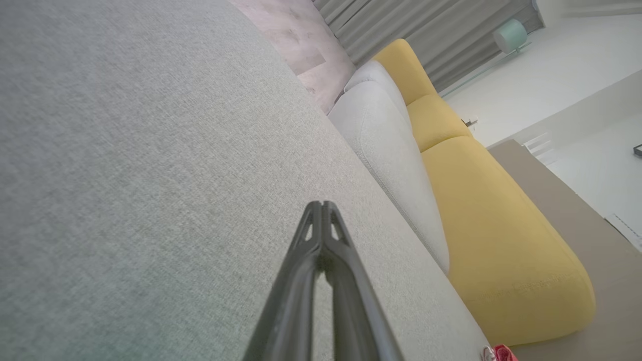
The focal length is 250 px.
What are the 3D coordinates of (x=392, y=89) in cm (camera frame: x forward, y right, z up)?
(191.0, 56.7, 79.4)

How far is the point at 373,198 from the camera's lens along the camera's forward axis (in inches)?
14.49

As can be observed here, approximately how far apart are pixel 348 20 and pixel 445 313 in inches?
141.16

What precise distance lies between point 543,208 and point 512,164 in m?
0.432

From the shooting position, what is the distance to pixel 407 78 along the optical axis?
2523 mm

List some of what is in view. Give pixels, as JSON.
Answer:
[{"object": "garment", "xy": [504, 353]}]

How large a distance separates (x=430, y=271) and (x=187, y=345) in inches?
15.65

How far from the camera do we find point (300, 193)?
8.85 inches

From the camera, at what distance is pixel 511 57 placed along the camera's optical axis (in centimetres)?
262.9

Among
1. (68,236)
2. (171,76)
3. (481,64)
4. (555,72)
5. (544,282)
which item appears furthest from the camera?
(481,64)

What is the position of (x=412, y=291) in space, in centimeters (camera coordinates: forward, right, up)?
(31.2, 11.8, -12.9)

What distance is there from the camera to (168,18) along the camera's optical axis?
209 mm

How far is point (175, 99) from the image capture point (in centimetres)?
16.7

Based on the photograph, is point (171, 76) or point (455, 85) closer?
point (171, 76)

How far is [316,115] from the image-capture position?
0.364m

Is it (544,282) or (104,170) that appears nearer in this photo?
(104,170)

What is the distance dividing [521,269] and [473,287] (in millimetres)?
145

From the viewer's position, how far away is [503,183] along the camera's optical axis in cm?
102.5
